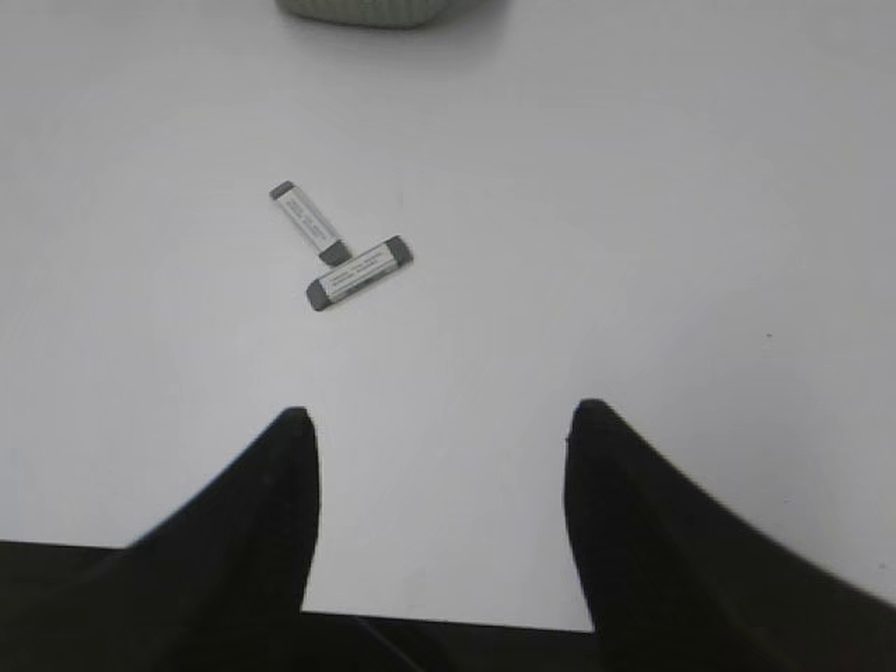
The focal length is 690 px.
Question: Is the eraser at (318,231) on the left or right of the gripper as seen in the photo?
Answer: left

Question: Along the approach direction, how far must the gripper still advance to reach the eraser at (318,231)? In centimetres, please. Leave out the unit.
Answer: 28.8

